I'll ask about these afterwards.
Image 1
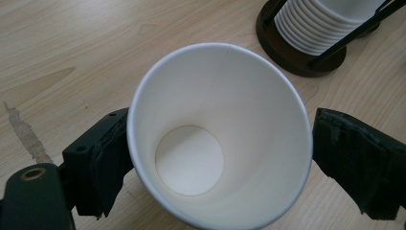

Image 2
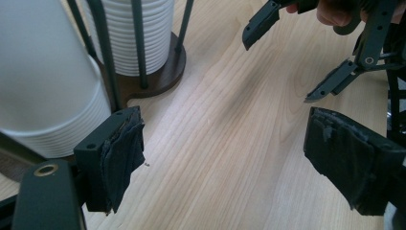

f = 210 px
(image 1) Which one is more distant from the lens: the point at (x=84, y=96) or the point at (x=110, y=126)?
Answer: point at (x=84, y=96)
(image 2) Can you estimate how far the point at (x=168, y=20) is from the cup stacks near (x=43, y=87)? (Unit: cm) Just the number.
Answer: 11.7
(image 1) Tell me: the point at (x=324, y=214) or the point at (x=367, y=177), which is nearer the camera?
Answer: point at (x=367, y=177)
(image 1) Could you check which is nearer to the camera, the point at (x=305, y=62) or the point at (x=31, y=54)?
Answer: point at (x=31, y=54)
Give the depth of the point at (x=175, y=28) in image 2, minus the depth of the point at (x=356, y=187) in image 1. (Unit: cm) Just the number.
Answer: 20.3
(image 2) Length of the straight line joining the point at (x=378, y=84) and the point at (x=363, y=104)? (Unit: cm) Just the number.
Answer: 6.3
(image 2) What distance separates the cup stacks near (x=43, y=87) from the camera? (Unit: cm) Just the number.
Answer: 10.5
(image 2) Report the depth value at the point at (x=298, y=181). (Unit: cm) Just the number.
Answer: 21.1
